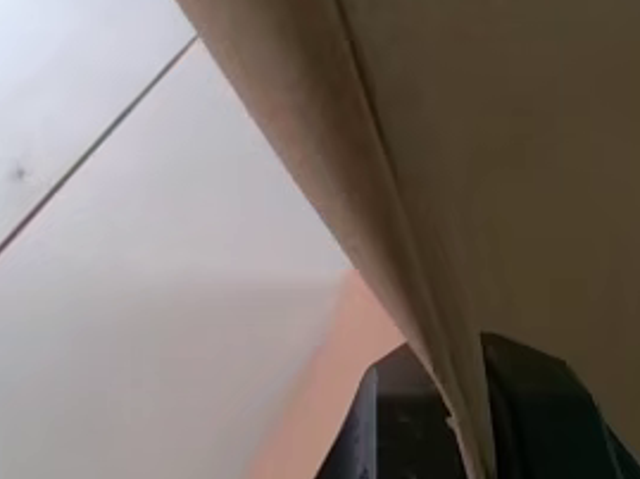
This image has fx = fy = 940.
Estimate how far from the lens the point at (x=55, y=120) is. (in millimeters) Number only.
378
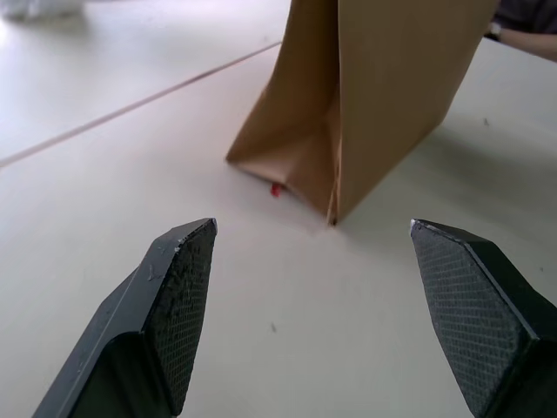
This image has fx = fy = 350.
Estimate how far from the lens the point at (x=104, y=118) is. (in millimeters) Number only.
256
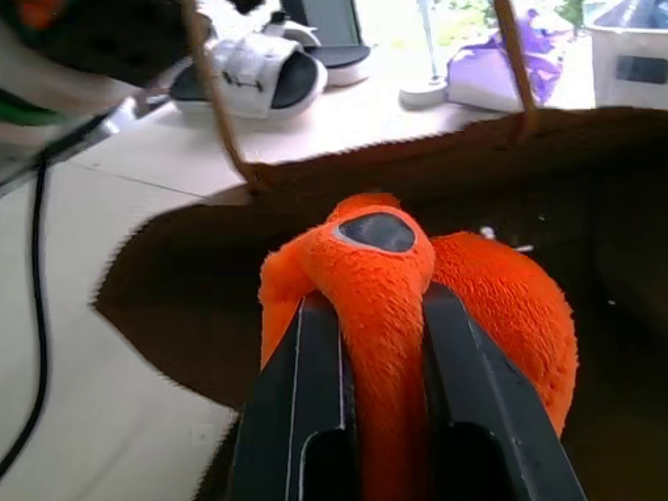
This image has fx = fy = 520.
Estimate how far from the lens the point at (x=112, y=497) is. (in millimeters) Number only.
259
